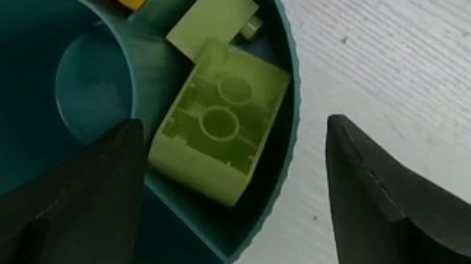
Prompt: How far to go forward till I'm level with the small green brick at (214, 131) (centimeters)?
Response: approximately 1.8 cm

